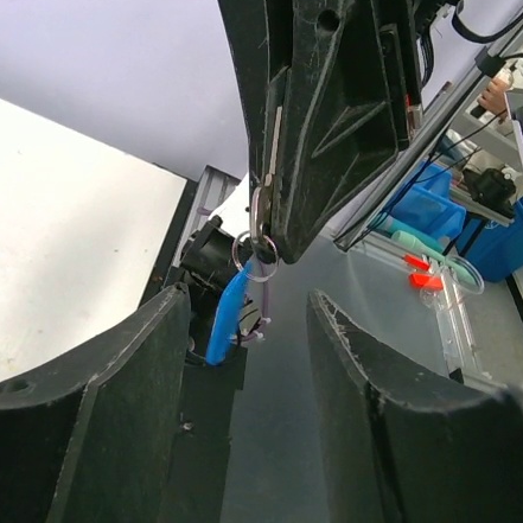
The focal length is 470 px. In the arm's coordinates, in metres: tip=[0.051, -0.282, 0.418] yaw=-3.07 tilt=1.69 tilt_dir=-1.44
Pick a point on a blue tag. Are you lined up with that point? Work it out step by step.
Blue tag: pixel (233, 298)
Going straight down, the gripper lands: below the picture
Gap right in the picture ≈ 0.001 m
Gap up in the picture ≈ 0.009 m
Picture right, in the arm's axes = (cos(yaw), sin(yaw)) = (cos(-3.07), sin(-3.07)) = (-0.997, -0.072)
Picture up, in the arm's axes = (-sin(yaw), cos(yaw)) = (0.072, -0.997)
Move = gap right * picture right + gap up * picture up = 0.001 * (-0.997, -0.072) + 0.009 * (0.072, -0.997) = (0.000, -0.009) m
New position = tip + move = (0.051, -0.282) + (0.000, -0.009) = (0.051, -0.291) m
Length of the move = sqrt(0.000^2 + (-0.009)^2) = 0.009 m
Lined up (within 0.02 m)? 0.009 < 0.02, so yes
